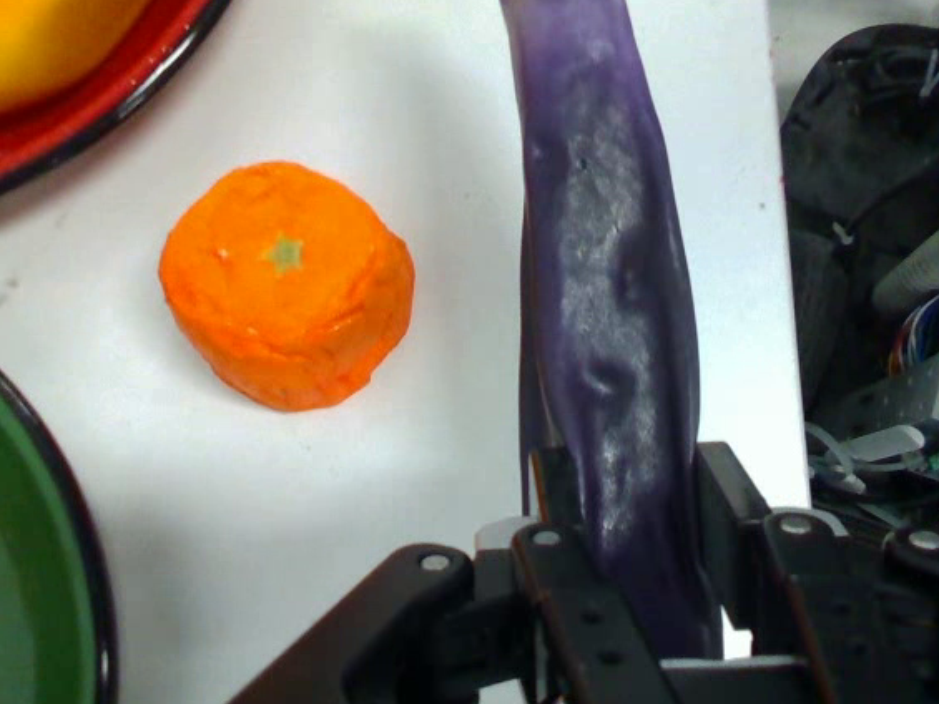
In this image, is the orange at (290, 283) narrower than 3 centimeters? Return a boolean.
false
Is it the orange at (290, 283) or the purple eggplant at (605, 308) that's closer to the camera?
The purple eggplant is the nearer one.
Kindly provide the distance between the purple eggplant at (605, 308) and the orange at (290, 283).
approx 3.2 inches
